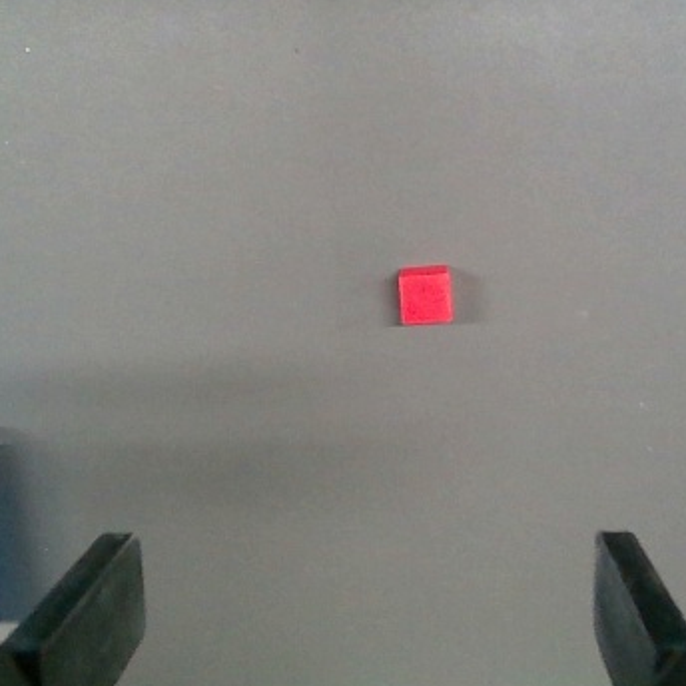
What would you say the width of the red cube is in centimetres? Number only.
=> 3.8
